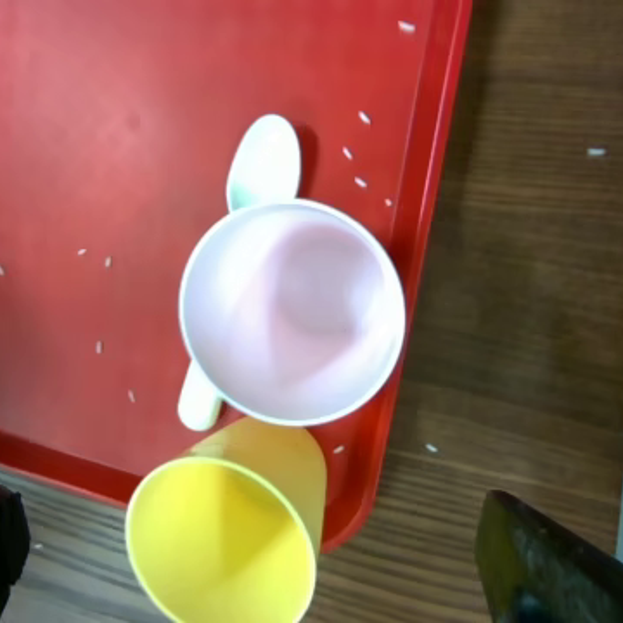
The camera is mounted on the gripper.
Query: How far forward must the end effector still travel before its fingertips draw even with the pink cup at pixel (291, 301), in centimeters?
Result: 17.5
Query: Is the gripper's aim off the white spoon at pixel (263, 175) by no more than 5 cm? Yes or no?
Result: Yes
Query: I need to point straight at the red tray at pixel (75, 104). How much left/right, how much up/down, in centimeters? Count right and up as positive.
Result: -9.0, +4.8
Query: What is the distance that the fingertips are from the yellow cup at pixel (225, 509), in centimeters?
Result: 19.5
